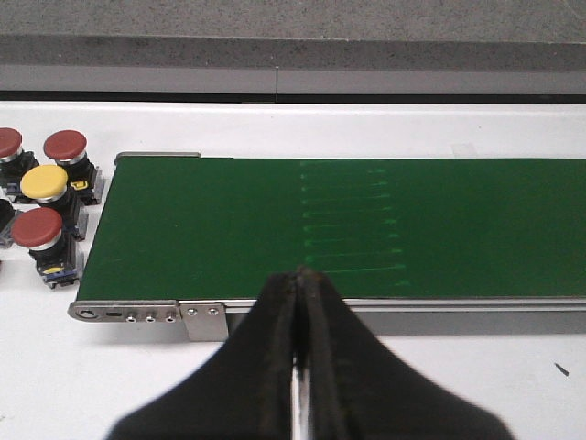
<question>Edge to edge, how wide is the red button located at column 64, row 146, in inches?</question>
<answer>The red button located at column 64, row 146: about 1.4 in.</answer>
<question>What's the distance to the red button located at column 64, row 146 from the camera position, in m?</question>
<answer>I'd estimate 0.422 m.</answer>
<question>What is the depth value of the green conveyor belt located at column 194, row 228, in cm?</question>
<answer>37.7 cm, roughly.</answer>
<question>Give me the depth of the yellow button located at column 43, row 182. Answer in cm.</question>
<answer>It's about 39.3 cm away.</answer>
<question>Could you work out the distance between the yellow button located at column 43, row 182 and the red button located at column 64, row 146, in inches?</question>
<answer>roughly 1.8 in</answer>
